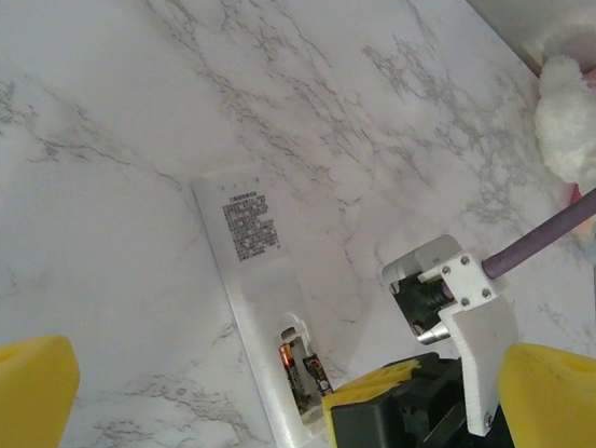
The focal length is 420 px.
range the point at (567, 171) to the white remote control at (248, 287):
50.9 centimetres
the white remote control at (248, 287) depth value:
25.0 centimetres
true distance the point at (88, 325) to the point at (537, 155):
60.3 centimetres
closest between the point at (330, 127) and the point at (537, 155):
the point at (330, 127)
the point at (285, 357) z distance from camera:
25.9 centimetres
